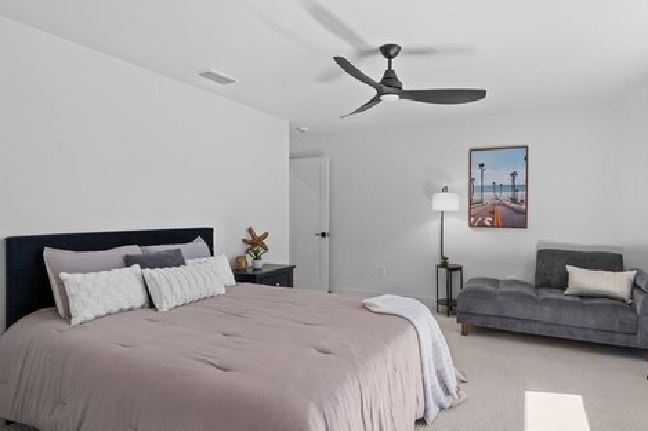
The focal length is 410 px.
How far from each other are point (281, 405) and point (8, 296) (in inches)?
84.1

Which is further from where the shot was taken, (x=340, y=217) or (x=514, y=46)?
(x=340, y=217)

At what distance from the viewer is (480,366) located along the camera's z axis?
10.9 ft

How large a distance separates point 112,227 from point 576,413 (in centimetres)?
353

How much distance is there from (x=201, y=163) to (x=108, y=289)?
1.68 m

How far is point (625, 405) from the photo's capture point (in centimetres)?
263

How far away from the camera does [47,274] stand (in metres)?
2.80

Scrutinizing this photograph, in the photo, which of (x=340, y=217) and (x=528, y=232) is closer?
(x=528, y=232)

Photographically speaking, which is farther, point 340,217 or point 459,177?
point 340,217

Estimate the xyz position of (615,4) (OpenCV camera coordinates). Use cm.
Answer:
(162, -117, 223)

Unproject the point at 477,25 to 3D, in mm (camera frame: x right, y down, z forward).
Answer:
(948, -1166, 2522)

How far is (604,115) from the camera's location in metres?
4.38

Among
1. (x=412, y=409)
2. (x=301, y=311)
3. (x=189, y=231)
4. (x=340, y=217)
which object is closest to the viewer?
(x=412, y=409)

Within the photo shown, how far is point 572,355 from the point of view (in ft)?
11.6

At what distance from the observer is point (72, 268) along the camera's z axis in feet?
9.00

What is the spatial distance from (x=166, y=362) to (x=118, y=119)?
220 centimetres

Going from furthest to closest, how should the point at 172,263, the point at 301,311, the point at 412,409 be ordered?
the point at 172,263
the point at 301,311
the point at 412,409

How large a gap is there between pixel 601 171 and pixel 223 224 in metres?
4.14

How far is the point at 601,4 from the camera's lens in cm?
224

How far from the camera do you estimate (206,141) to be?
161 inches

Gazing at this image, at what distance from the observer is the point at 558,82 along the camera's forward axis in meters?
3.61

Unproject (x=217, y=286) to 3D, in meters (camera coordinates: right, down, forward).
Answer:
(-0.80, 0.54, 3.18)

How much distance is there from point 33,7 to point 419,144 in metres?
4.15
